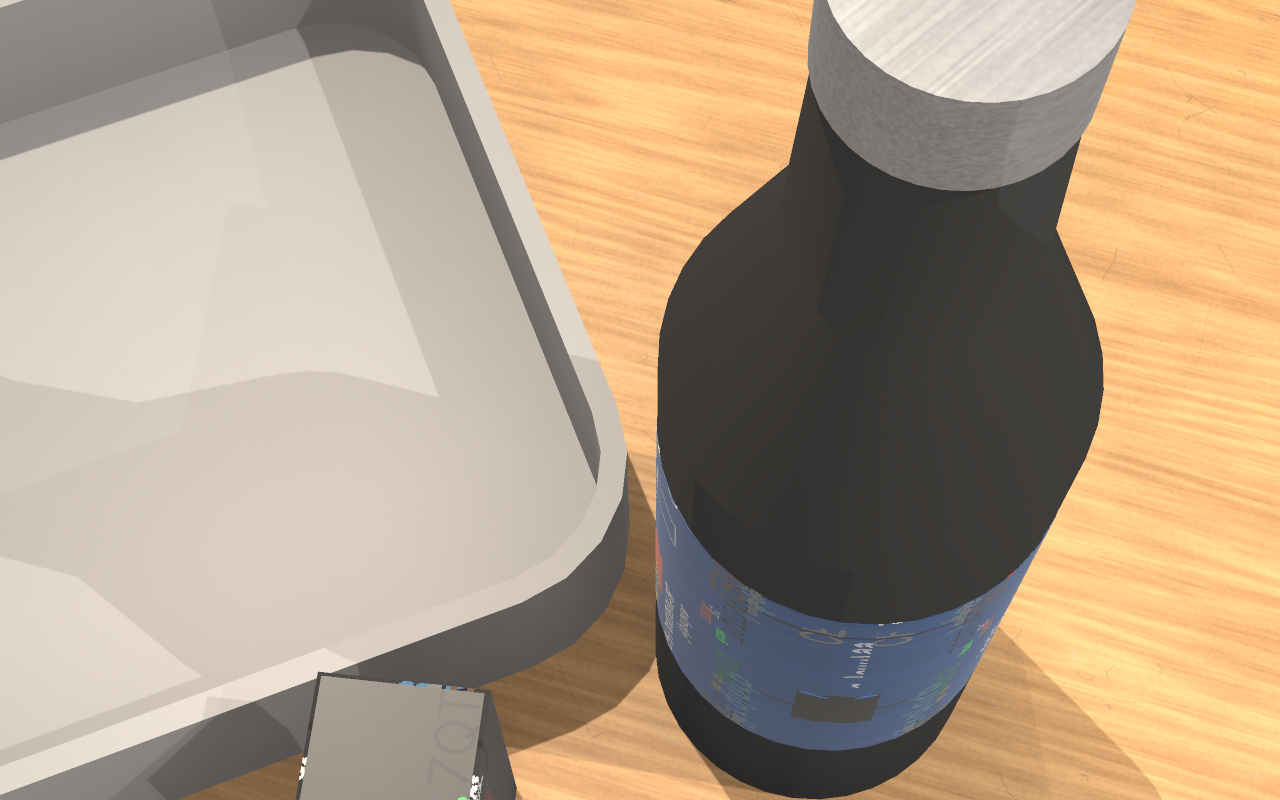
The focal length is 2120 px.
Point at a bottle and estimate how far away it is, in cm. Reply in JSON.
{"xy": [877, 390], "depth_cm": 24.9}
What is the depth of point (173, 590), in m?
0.415
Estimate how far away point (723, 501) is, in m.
0.277
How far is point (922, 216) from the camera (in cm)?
21.7
